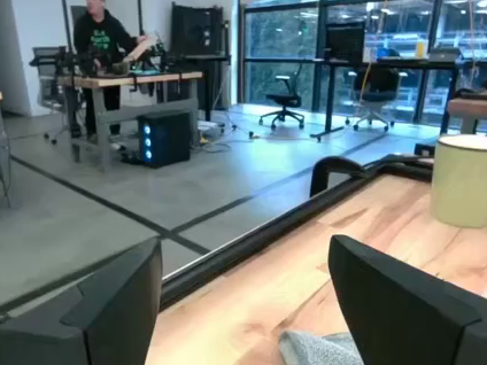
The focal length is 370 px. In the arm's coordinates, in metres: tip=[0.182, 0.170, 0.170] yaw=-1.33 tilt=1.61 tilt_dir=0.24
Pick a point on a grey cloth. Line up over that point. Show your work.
Grey cloth: pixel (324, 362)
Going straight down, the gripper lands: below the image
Gap right in the image: about 0.075 m
Gap up in the image: about 0.130 m
Image right, in the arm's axes = (cos(yaw), sin(yaw)) = (cos(-1.33), sin(-1.33)) = (0.238, -0.971)
Image up, in the arm's axes = (-sin(yaw), cos(yaw)) = (0.971, 0.238)
Move = gap right * image right + gap up * image up = 0.075 * (0.238, -0.971) + 0.130 * (0.971, 0.238) = (0.144, -0.042) m
Target = tip + move = (0.182, 0.170) + (0.144, -0.042) = (0.326, 0.128) m
Distance to move = sqrt(0.144^2 + (-0.042)^2) = 0.150 m
Lined up already (within 0.02 m)? 0.150 >= 0.02, so no
